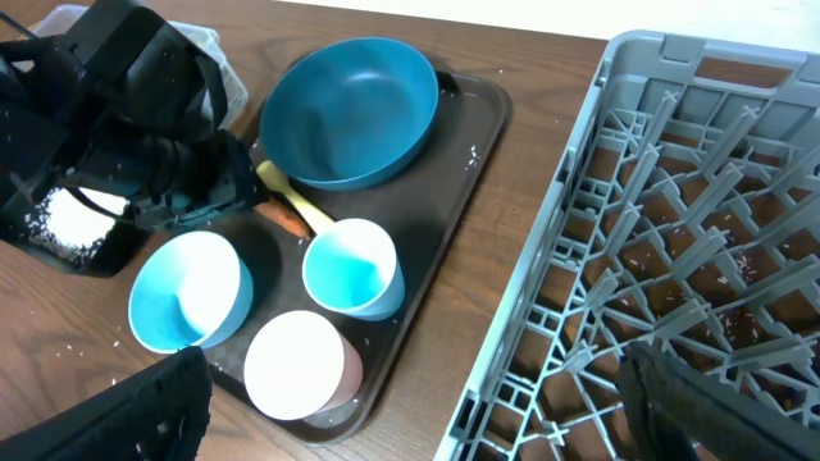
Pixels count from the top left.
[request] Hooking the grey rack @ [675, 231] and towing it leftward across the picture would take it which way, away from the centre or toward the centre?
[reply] toward the centre
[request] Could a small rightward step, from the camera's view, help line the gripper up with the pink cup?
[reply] no
